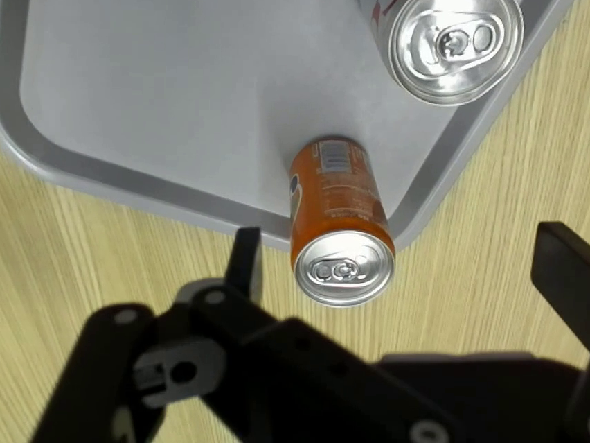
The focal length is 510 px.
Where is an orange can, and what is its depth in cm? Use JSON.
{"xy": [340, 193], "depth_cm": 28.4}
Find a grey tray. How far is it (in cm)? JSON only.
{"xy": [167, 82], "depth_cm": 31.9}
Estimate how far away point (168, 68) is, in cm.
31.4
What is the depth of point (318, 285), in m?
0.276
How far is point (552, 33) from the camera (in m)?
0.310
